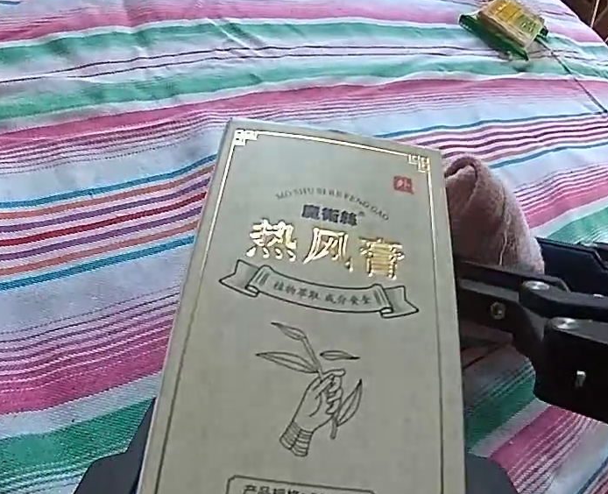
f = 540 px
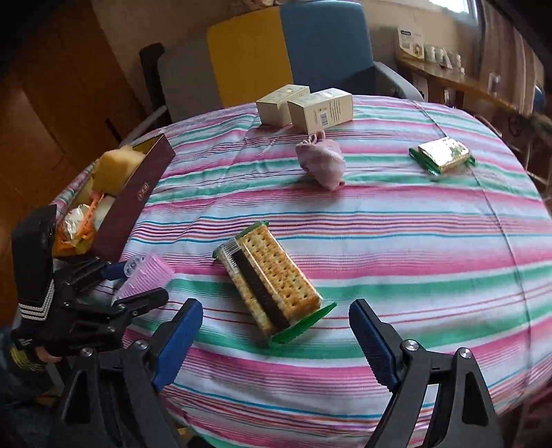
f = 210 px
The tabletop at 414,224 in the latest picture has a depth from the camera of one hundred seventy-one millimetres.
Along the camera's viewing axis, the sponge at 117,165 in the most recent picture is two hundred thirty-two millimetres out.
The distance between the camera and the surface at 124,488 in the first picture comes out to seventy-nine millimetres.
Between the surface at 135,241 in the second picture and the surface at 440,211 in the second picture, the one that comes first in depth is the surface at 440,211 in the second picture.
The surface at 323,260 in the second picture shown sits one hundred seventy-three millimetres from the camera.
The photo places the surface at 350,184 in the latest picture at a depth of two hundred seventeen millimetres.
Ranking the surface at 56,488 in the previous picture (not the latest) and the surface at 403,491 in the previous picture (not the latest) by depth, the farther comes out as the surface at 56,488 in the previous picture (not the latest).
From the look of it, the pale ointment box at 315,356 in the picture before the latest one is ninety millimetres from the camera.
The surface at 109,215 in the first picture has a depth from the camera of one hundred seventy millimetres.
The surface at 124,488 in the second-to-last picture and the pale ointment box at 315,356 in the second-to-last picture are forty millimetres apart.
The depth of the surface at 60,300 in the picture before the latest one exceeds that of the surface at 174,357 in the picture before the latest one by fifty-eight millimetres.
